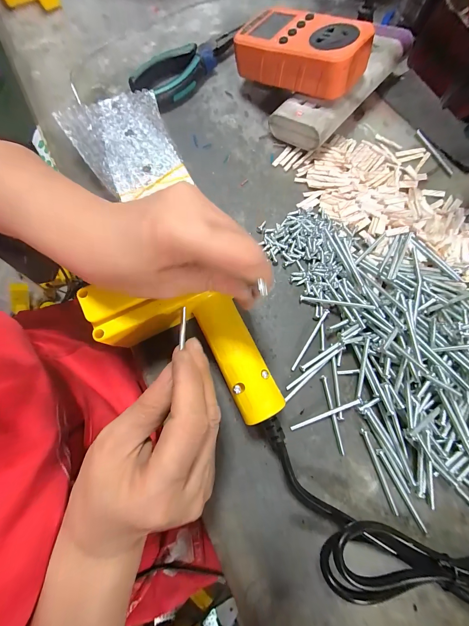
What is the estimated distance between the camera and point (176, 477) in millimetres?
123

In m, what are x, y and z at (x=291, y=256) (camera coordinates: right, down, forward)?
(0.055, -0.054, 0.245)

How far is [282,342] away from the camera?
0.227 meters

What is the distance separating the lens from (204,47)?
0.295 m

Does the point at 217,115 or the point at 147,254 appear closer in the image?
the point at 147,254

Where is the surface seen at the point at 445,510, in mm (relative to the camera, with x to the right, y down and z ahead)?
(163, 152, 196)

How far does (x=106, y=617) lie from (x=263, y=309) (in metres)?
0.233

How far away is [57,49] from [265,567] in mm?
581

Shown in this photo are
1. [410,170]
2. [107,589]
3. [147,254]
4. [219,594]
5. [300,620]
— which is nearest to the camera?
[147,254]

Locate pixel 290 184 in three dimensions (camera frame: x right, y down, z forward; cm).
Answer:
(6.0, -13.6, 27.0)

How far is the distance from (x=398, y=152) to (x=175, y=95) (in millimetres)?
255

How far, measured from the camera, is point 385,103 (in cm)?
29.4

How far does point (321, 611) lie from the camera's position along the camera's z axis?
0.603ft

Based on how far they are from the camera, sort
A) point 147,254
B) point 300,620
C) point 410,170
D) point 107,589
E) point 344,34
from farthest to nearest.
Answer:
point 410,170
point 344,34
point 300,620
point 107,589
point 147,254

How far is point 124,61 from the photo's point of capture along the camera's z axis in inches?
12.03

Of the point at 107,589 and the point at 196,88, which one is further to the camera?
the point at 196,88

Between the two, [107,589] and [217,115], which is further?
[217,115]

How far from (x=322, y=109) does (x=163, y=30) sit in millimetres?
244

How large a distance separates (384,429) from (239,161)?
0.290 metres

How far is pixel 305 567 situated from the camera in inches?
7.45

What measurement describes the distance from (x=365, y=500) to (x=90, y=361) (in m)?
0.318

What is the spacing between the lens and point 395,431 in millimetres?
205

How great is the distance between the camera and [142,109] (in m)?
0.251
